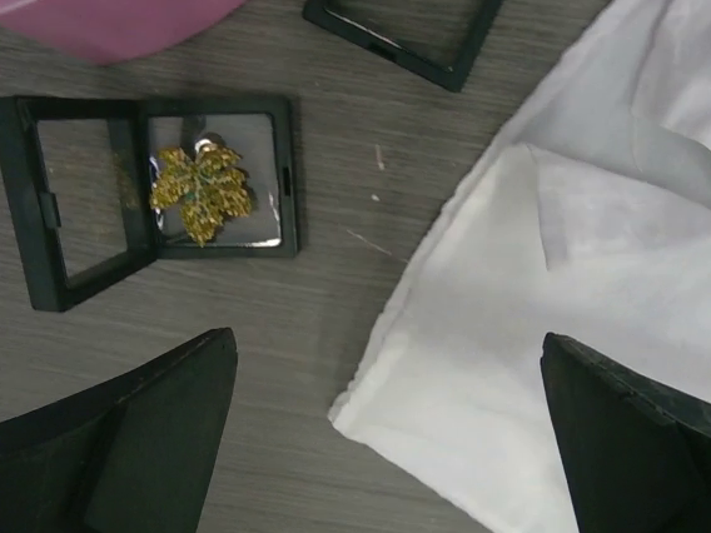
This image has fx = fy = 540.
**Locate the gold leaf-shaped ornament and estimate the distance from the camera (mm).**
(200,193), 238mm

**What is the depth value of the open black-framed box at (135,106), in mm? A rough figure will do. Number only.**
235

